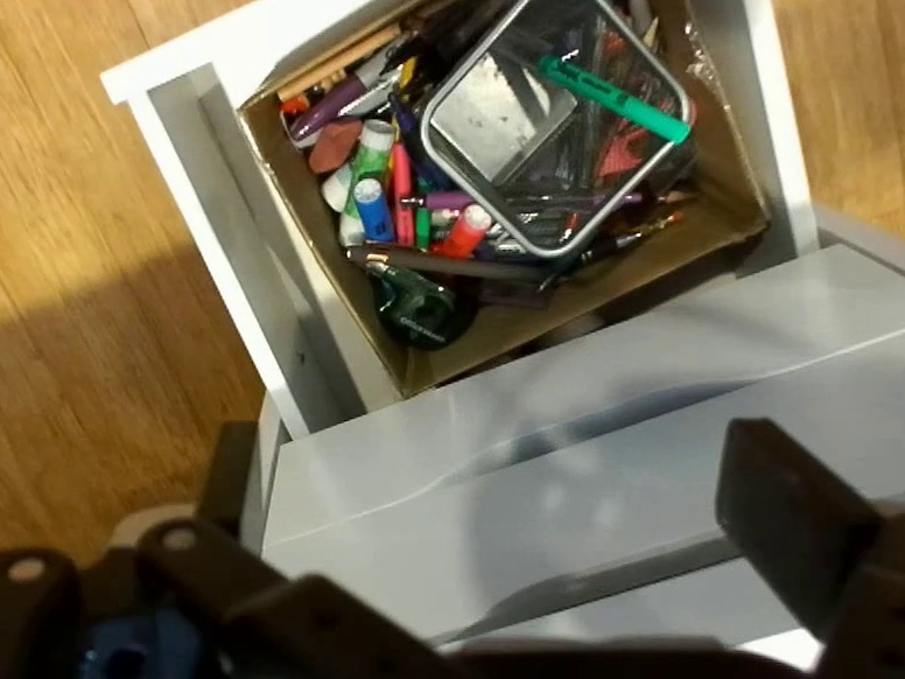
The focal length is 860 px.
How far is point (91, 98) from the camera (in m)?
0.884
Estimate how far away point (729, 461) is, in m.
0.157
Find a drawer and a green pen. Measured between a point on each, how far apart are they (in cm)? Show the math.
Drawer: at (327, 368), depth ≈ 59.8 cm
Green pen: at (560, 70), depth ≈ 47.7 cm
Offset across the image ≈ 21.2 cm
Depth offset = 59.8 - 47.7 = 12.1 cm
Total distance = sqrt(offset across the image^2 + depth offset^2) = sqrt(21.2^2 + 12.1^2) = 24.4 cm
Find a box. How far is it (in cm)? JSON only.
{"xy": [725, 218], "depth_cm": 49.3}
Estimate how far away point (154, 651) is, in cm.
11.4
